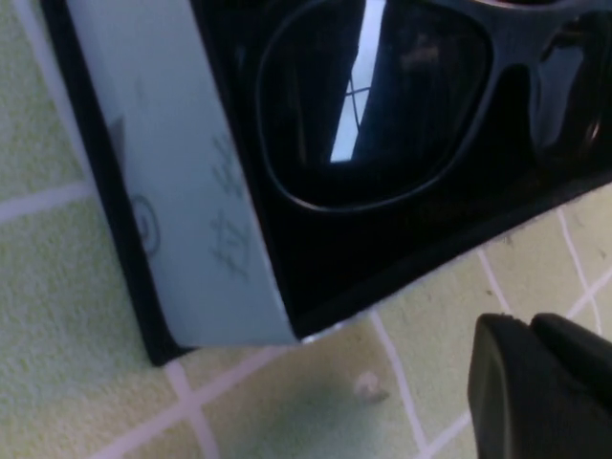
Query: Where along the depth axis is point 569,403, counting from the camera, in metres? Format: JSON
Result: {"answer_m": 0.080}
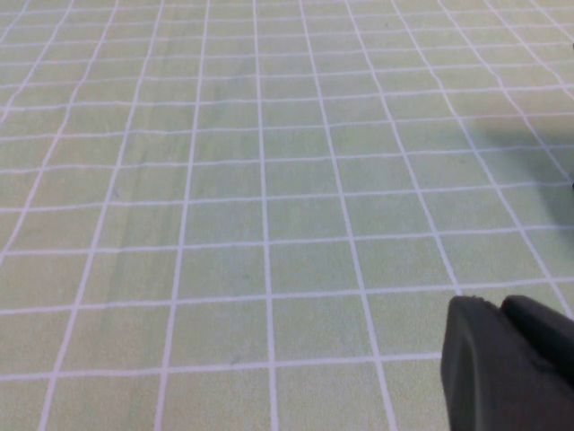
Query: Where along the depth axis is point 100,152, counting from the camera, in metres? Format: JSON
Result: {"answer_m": 0.381}
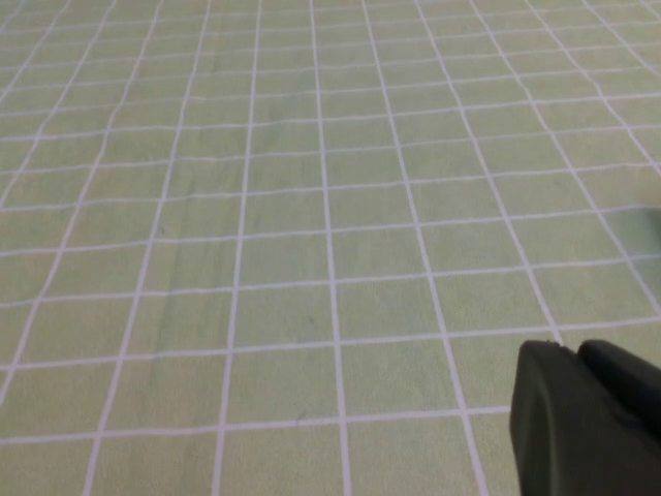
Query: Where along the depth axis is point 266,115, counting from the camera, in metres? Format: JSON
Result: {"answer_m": 0.438}
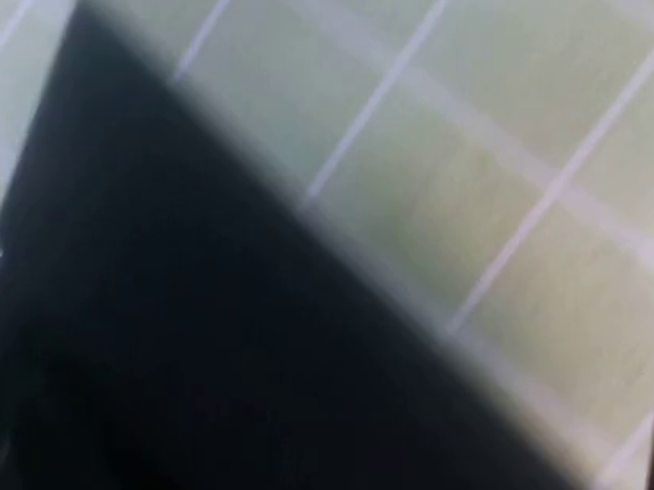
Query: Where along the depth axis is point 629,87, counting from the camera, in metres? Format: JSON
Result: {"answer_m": 0.229}
